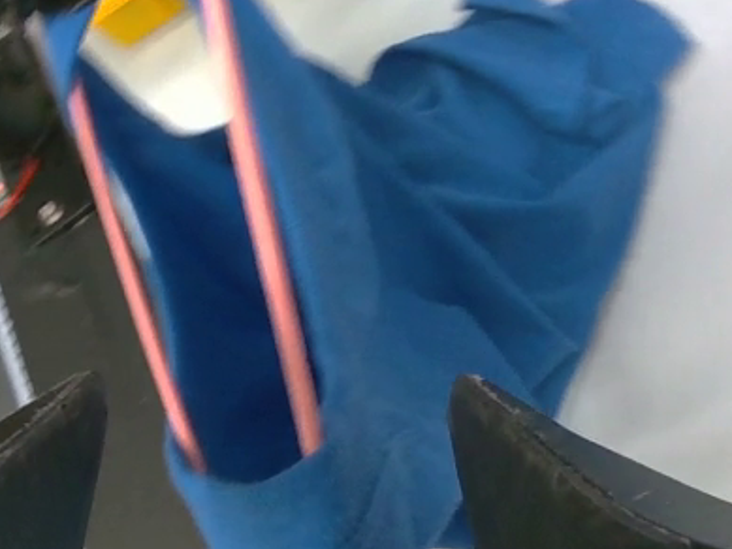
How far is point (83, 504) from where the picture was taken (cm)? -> around 12.1 cm
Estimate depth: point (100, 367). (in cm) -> around 48.5 cm
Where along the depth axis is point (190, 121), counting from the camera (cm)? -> around 52.1 cm
